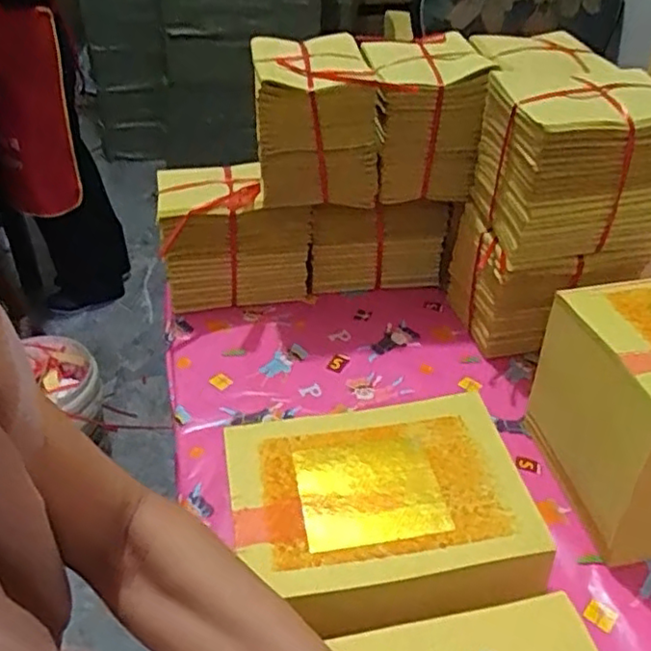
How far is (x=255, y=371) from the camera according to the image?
2.253 ft

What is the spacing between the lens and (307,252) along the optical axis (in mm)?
741

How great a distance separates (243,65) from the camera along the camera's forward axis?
1749 millimetres

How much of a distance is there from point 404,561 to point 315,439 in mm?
128

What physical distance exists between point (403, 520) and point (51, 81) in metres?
1.505

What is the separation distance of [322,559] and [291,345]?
307 mm

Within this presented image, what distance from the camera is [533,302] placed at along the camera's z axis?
2.136 feet

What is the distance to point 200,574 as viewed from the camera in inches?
13.51

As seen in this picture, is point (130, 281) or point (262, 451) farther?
point (130, 281)

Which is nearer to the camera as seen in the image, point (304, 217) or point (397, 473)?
point (397, 473)

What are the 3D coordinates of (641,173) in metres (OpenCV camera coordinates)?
(0.284, -0.136, 0.580)

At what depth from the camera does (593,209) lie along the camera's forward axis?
0.591m

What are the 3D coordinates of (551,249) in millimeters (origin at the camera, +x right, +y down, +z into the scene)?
(213, -71, 610)

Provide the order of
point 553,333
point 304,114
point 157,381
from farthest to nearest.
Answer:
1. point 157,381
2. point 304,114
3. point 553,333

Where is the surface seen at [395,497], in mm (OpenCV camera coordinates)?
(53, 131, 494)

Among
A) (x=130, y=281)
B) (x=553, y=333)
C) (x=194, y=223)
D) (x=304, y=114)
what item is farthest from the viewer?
(x=130, y=281)

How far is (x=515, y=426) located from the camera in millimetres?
632

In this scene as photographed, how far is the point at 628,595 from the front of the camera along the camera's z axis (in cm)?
49.3

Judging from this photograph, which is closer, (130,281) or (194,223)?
(194,223)

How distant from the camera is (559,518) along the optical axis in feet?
1.805

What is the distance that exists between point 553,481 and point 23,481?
450 millimetres

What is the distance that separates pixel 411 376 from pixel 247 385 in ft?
0.571

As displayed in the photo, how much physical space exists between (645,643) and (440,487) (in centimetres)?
17.8
